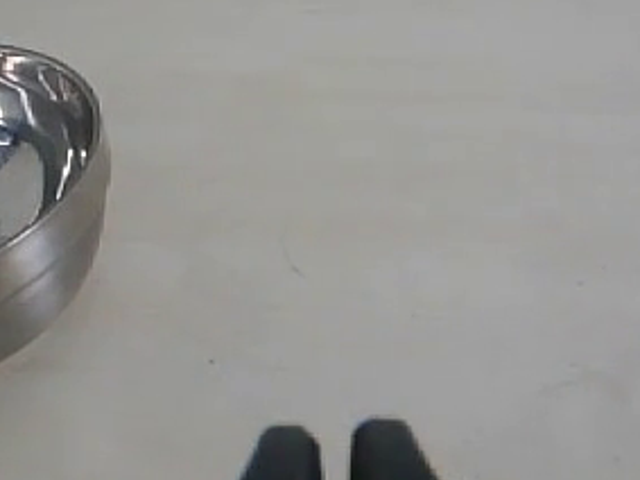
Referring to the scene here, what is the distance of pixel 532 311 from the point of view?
1.198 ft

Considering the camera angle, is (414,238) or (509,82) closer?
(414,238)

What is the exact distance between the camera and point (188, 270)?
39.7 centimetres

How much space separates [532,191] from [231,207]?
0.370 ft

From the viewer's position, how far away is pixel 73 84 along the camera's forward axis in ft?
1.224

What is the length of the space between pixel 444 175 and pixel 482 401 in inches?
4.49

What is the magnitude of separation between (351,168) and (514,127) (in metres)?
0.068

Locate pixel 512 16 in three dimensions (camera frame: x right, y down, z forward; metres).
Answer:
(0.089, -0.103, 0.510)

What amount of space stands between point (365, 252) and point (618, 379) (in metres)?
0.101

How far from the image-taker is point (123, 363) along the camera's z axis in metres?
0.365

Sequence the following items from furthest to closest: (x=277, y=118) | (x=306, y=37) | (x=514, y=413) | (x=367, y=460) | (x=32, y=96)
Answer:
(x=306, y=37) → (x=277, y=118) → (x=32, y=96) → (x=514, y=413) → (x=367, y=460)

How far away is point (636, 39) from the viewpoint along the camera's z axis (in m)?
0.485

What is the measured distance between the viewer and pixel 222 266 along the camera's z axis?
39.7 cm

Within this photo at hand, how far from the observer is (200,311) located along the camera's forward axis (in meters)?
0.380

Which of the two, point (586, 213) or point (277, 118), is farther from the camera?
point (277, 118)

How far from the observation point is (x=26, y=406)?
35.5cm

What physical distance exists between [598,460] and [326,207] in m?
0.145

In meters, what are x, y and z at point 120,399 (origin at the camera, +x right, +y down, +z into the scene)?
(-0.062, 0.050, 0.353)

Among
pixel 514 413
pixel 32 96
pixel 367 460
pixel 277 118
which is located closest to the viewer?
pixel 367 460

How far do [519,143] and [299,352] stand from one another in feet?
0.442

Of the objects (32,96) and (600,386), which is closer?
(600,386)

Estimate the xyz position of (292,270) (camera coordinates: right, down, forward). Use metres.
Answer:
(-0.009, 0.011, 0.391)

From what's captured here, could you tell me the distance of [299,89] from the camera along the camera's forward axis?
0.480 metres
